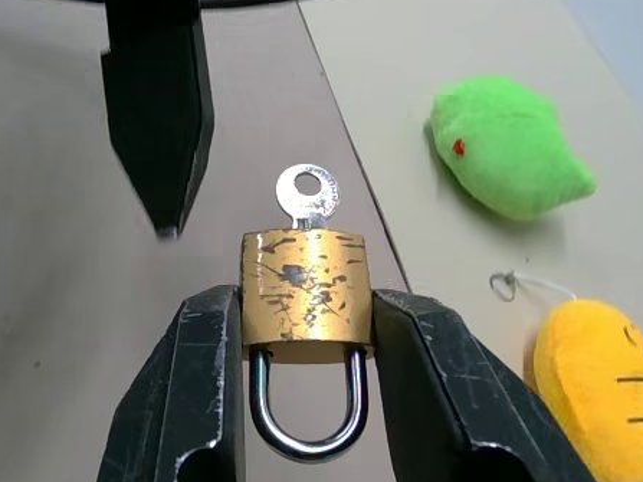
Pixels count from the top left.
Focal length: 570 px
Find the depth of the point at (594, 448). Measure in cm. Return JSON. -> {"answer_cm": 24.5}
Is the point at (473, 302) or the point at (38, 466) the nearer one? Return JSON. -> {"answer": "point at (38, 466)"}
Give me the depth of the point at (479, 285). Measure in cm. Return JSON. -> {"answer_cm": 30.9}
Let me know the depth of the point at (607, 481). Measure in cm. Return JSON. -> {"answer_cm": 24.0}
